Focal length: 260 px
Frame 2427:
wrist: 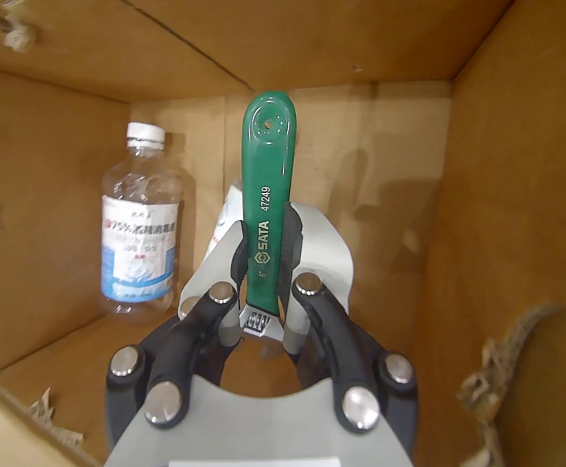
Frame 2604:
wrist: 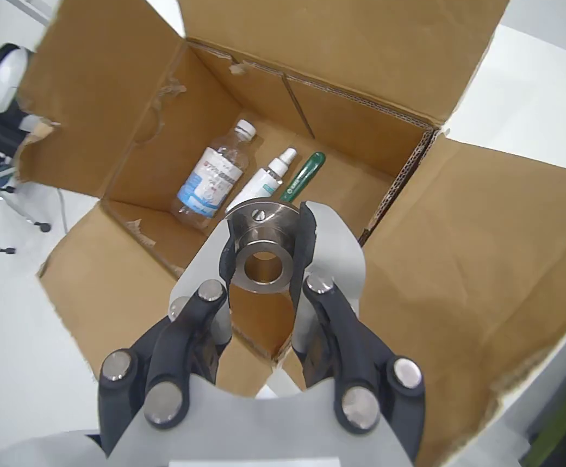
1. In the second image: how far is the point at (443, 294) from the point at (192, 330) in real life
0.157 meters.
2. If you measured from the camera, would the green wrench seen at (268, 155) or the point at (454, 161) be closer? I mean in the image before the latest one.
The green wrench seen at (268, 155).
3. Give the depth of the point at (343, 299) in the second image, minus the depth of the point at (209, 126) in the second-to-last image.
-0.146 meters.
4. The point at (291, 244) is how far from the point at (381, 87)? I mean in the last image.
0.155 meters.
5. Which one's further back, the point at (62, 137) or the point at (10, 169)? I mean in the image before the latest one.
The point at (62, 137).
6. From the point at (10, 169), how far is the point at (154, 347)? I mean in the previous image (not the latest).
0.205 meters.
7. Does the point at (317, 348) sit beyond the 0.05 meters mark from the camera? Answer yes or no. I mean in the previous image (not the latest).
Yes.
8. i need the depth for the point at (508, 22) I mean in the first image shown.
0.087 meters.
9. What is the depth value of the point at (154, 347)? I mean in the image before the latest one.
0.074 meters.
